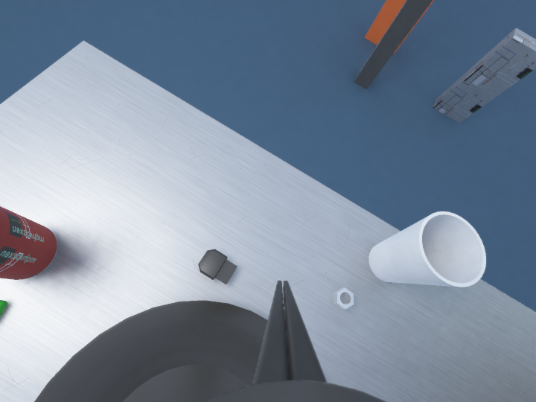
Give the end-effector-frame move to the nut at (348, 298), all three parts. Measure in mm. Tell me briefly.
It's 80 millimeters right, 112 millimeters down and 146 millimeters forward.
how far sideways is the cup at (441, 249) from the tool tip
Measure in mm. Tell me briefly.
For the cup at (441, 249): 171 millimeters right.
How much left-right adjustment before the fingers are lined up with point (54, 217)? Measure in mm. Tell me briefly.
Should be 226 millimeters left.
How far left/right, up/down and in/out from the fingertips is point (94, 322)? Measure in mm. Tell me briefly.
171 millimeters left, 104 millimeters down and 94 millimeters forward to reach point (94, 322).
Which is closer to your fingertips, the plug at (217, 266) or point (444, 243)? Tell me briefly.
It's the plug at (217, 266).
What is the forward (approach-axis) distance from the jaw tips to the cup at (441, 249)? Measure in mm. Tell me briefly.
146 millimeters or so.
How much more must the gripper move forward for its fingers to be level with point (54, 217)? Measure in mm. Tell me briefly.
Looks like 142 millimeters.
